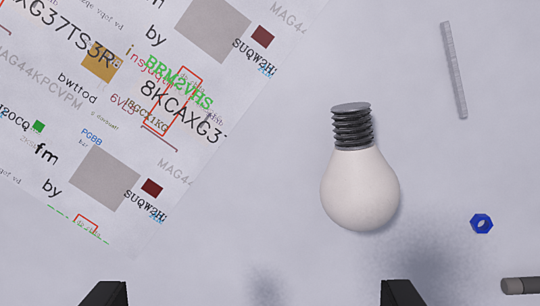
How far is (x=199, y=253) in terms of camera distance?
0.324m

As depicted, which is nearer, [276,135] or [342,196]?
[342,196]

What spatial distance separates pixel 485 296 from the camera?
34.1 cm

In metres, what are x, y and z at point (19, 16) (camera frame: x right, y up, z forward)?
(-0.161, 0.087, 0.281)

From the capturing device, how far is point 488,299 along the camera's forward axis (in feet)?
1.121

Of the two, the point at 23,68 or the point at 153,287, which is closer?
the point at 23,68

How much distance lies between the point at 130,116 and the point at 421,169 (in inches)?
8.13

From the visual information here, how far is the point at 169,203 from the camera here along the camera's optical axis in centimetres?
31.4

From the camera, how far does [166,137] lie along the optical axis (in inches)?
11.92

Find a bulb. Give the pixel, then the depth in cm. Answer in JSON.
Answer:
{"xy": [357, 173], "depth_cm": 26.7}

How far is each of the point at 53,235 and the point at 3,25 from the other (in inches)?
5.77

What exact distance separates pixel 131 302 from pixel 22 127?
0.486ft

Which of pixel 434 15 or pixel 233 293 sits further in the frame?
pixel 233 293

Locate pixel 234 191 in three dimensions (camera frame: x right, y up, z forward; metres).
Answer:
(-0.026, -0.027, 0.314)

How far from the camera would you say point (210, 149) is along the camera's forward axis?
12.04 inches

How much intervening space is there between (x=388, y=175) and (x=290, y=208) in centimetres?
7.9

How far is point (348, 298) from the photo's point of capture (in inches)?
13.28

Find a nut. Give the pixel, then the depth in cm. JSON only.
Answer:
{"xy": [484, 227], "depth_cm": 32.3}

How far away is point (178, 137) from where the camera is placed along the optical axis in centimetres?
30.3
